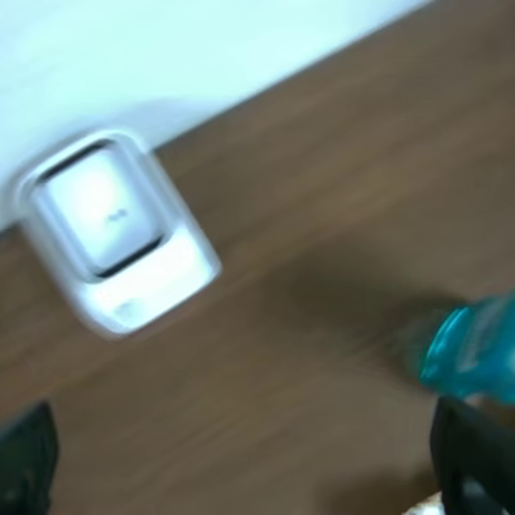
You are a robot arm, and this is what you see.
[INFO] fingertip-to-blue bottle distance (cm): 17.6
